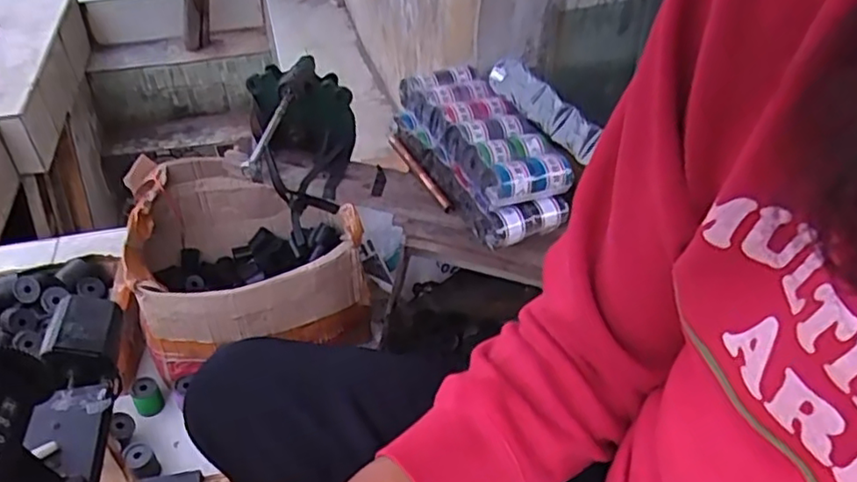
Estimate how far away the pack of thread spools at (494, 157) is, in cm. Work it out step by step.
Edges: (405, 78), (552, 231)
Real size ≈ 26.5 cm
Size in pixels = √((552 - 405)² + (231 - 78)²) = 212 px
Focal length ≈ 630 px
Distance = focal length · real size / size in pixels = 630 · 26.5 / 212 = 78.8 cm
